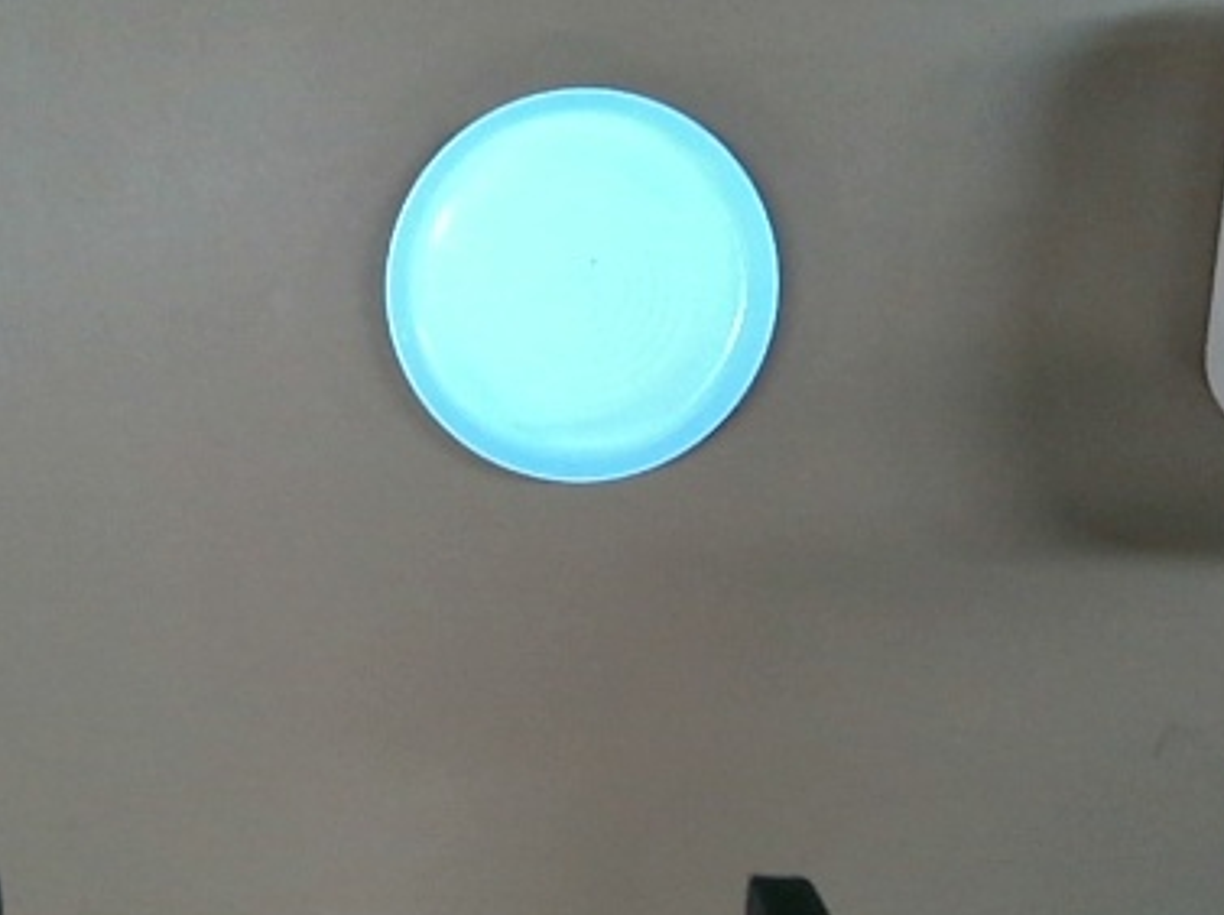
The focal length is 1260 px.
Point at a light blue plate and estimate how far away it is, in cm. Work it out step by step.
Location: (582, 277)
Opposite edges: (582, 89), (582, 481)
Size in pixels = 481 - 89 = 392 px
True size ≈ 18.5 cm
Distance from the camera = focal length * true size / size in pixels = 1260 * 18.5 / 392 = 59.5 cm
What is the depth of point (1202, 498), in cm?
61.1
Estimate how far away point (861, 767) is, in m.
0.65
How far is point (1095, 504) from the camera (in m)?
0.61
